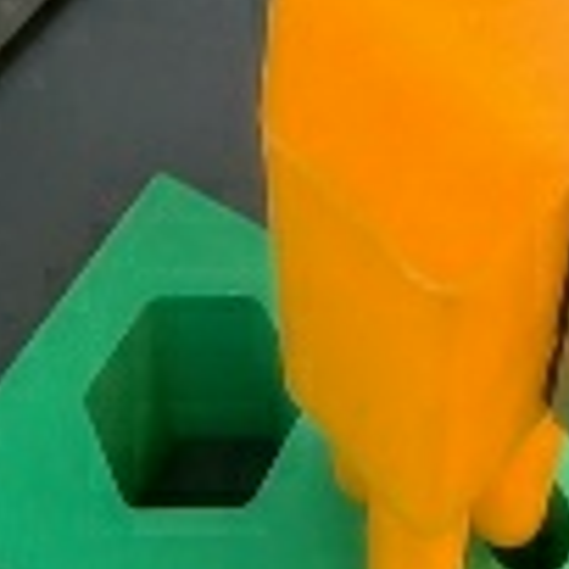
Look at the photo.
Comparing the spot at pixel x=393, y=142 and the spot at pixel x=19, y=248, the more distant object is the spot at pixel x=19, y=248.
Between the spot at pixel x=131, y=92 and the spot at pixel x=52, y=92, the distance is 3.0 cm.
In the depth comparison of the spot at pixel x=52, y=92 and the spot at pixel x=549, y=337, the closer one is the spot at pixel x=549, y=337.
